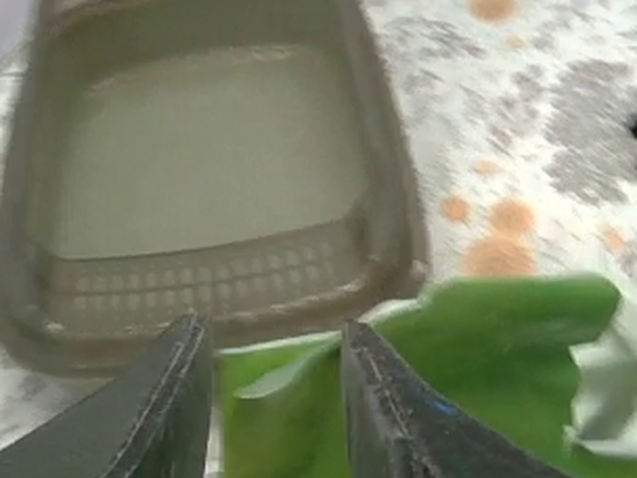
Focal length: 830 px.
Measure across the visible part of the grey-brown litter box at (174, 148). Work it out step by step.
Real span ≈ 25.2 cm
Edges: (2, 183), (392, 106)
Span in the image = √((392 - 2)² + (183 - 106)²) = 398 px
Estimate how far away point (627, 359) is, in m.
0.293
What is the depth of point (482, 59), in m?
0.668
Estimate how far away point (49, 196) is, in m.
0.598
